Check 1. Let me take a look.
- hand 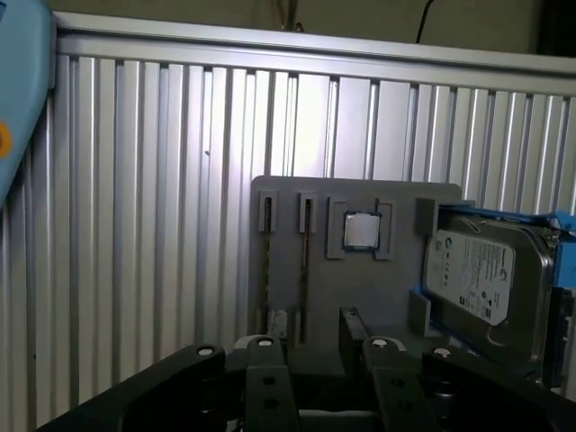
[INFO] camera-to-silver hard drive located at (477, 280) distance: 267 millimetres
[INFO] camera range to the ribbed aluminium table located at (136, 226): 337 millimetres
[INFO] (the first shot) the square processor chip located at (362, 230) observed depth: 333 millimetres
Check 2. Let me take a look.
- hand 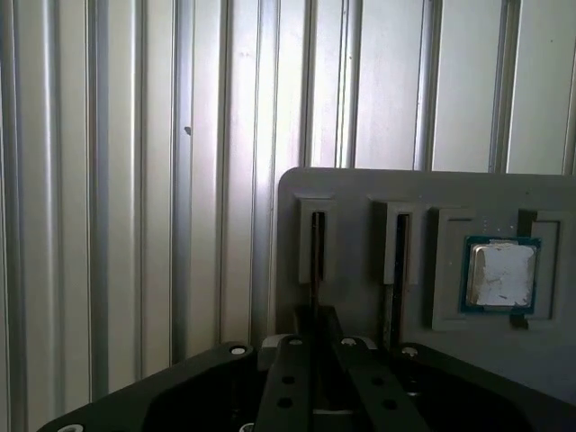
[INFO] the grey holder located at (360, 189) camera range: 167 millimetres
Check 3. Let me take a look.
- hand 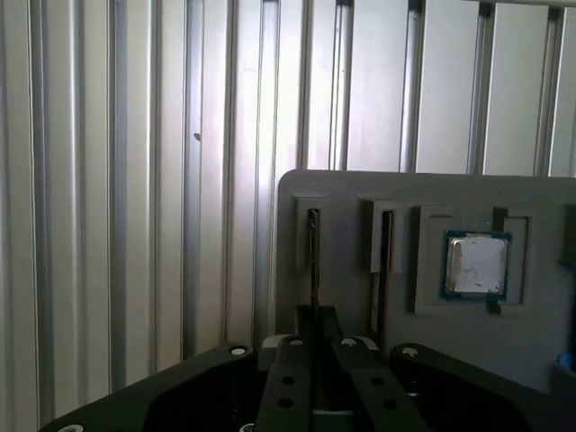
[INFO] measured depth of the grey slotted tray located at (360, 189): 188 millimetres
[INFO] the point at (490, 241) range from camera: 182 millimetres
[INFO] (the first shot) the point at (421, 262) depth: 352 millimetres
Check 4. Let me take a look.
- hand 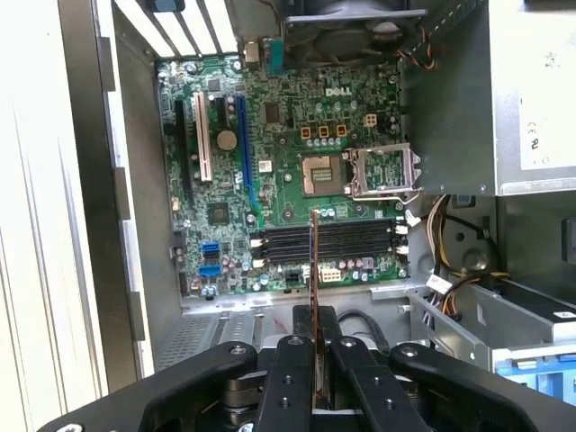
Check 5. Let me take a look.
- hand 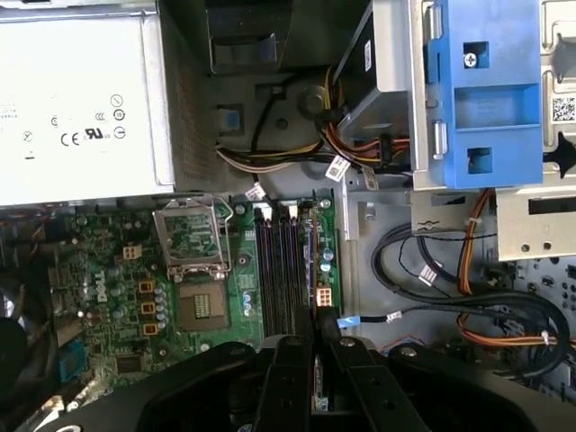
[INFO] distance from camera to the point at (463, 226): 264 millimetres
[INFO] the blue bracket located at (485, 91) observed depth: 150 millimetres
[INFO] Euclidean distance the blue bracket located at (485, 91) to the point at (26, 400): 308 millimetres
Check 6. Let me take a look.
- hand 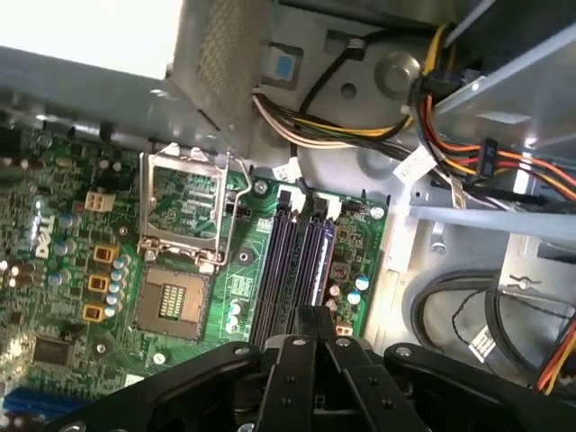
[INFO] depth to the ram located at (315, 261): 212 millimetres
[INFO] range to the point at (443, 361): 104 millimetres
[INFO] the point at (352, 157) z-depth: 225 millimetres
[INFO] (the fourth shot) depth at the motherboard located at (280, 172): 369 millimetres
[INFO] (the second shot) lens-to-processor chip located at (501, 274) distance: 162 millimetres
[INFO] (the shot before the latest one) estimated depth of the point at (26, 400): 221 millimetres
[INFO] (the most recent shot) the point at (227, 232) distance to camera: 212 millimetres
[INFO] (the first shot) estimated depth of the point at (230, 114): 333 millimetres
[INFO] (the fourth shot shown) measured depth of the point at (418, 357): 104 millimetres
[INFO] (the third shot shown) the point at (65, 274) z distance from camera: 194 millimetres
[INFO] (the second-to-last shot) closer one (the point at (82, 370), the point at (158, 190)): The point at (158, 190)
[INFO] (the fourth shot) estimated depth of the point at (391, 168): 374 millimetres
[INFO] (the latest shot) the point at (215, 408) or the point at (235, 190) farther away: The point at (235, 190)
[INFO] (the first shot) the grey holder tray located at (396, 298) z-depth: 354 millimetres
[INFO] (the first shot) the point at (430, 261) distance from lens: 335 millimetres
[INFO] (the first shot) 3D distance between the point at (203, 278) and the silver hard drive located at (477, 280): 239 millimetres
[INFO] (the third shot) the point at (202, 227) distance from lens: 195 millimetres
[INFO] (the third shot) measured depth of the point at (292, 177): 186 millimetres
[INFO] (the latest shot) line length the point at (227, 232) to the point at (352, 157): 91 millimetres
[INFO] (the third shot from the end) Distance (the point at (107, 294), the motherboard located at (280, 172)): 207 millimetres
